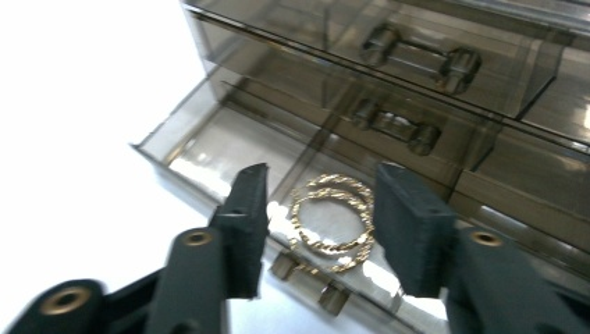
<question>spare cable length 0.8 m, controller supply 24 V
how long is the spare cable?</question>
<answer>The spare cable is 0.8 m long.</answer>
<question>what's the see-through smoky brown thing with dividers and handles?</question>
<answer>a clear plastic drawer organizer</answer>
<question>Tell me the distance between the camera and the spot at x=149, y=81.</question>
<answer>The spot at x=149, y=81 sits about 22.5 centimeters away.</answer>
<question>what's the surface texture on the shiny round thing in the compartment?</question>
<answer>It has a twisted, rope-like texture that catches the light.</answer>
<question>Calculate the distance from the open drawer near x=209, y=149 to the spot at x=276, y=53.</question>
<answer>My estimate is 7.8 centimeters.</answer>
<question>From the camera's viewpoint, is the spot at x=291, y=50 closer in than the open drawer near x=209, y=149? Yes or no?</question>
<answer>yes</answer>
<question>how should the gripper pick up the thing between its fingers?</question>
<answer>Close slowly with light force, since it's thin and could bend or slip.</answer>
<question>Does the spot at x=276, y=53 or the spot at x=208, y=98 sit farther from the camera?</question>
<answer>Looks like the spot at x=208, y=98.</answer>
